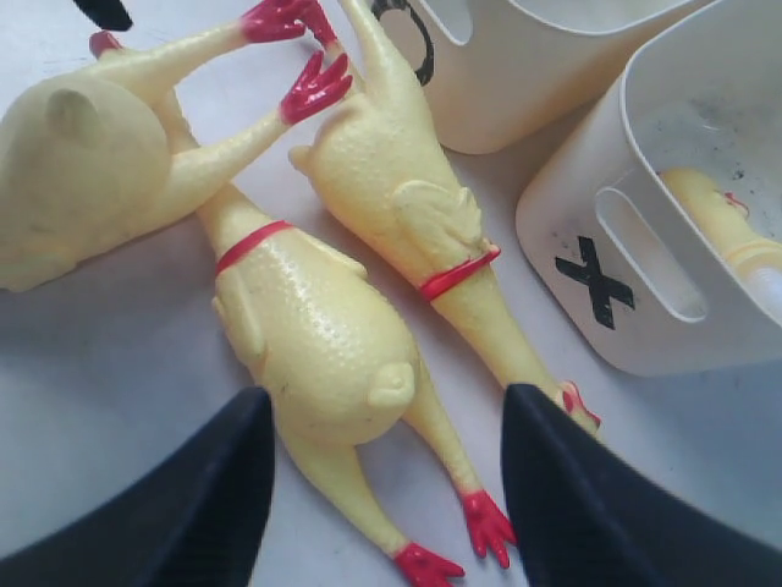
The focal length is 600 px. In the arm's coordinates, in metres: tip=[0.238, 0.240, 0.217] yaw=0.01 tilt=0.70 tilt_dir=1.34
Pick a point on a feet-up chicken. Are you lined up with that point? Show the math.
Feet-up chicken: pixel (375, 165)
Spot straight below the gripper: (297, 450)
Error right in the picture ~ 0.029 m
Error up in the picture ~ 0.147 m
Picture right, in the arm's axes = (cos(yaw), sin(yaw)) = (cos(0.01), sin(0.01)) = (1.000, 0.010)
Picture up, in the arm's axes = (-sin(yaw), cos(yaw)) = (-0.010, 1.000)
Move = error right * picture right + error up * picture up = 0.029 * (1.000, 0.010) + 0.147 * (-0.010, 1.000) = (0.028, 0.147) m
New position = tip + move = (0.238, 0.240) + (0.028, 0.147) = (0.266, 0.387) m
Length of the move = sqrt(0.028**2 + 0.147**2) = 0.150 m
Lined up (within 0.02 m)? 0.150 >= 0.02, so no
